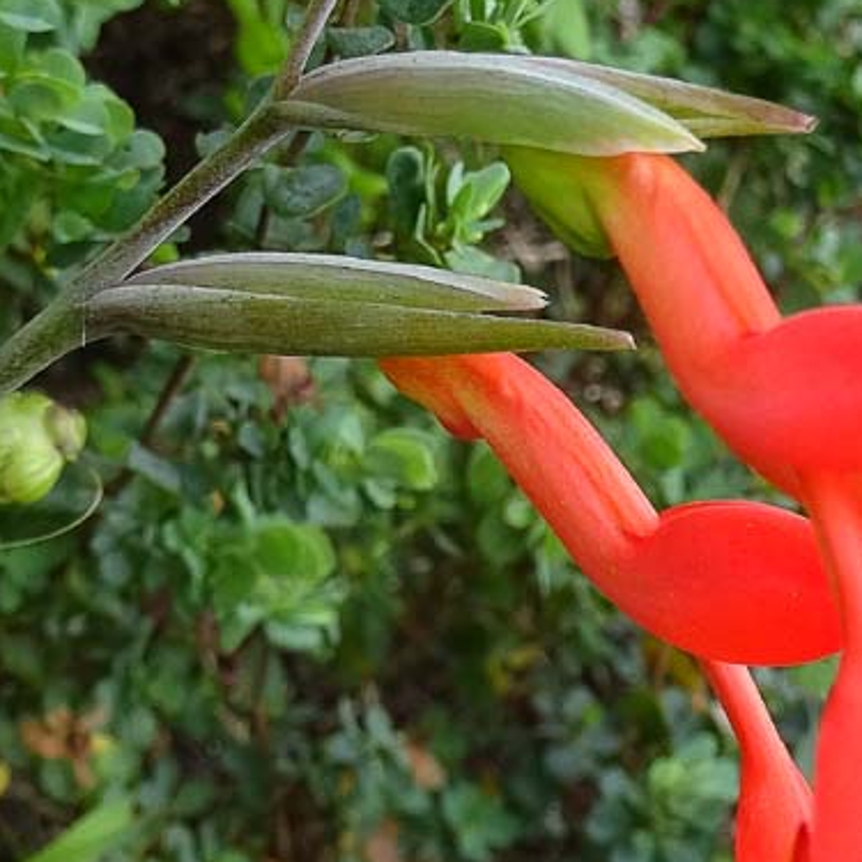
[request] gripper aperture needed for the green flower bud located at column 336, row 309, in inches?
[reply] 0.2 inches
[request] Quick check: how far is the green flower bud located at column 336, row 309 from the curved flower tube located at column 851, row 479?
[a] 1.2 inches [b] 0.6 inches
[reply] [a] 1.2 inches
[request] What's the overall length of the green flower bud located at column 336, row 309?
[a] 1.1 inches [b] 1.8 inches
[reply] [a] 1.1 inches
